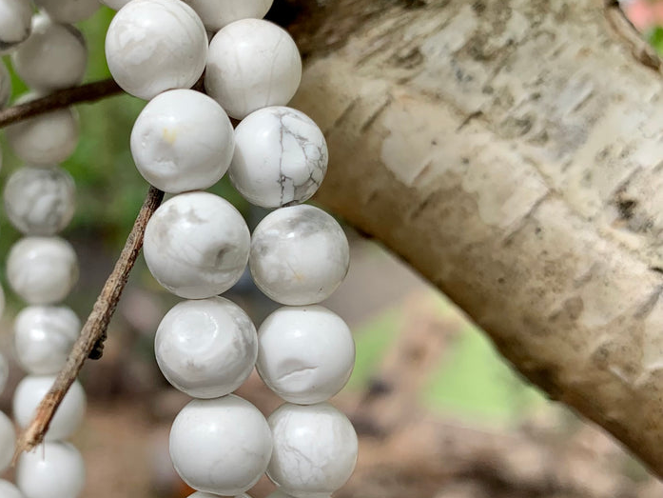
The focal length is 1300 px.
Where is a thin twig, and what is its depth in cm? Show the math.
Location: (90, 328)
Edges: (12, 465), (161, 193)
Size in the image = sqrt((161 - 12)**2 + (465 - 193)**2) = 310 px
True size ~ 2.6 cm
Depth = focal length * true size / size in the image = 1300 * 2.6 / 310 = 10.9 cm
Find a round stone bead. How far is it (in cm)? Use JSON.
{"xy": [155, 45], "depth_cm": 10.8}
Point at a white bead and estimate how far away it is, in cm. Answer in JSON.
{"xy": [197, 246], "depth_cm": 10.6}
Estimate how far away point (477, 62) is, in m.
0.121
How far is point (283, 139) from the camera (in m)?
0.109
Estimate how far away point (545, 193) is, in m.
0.119
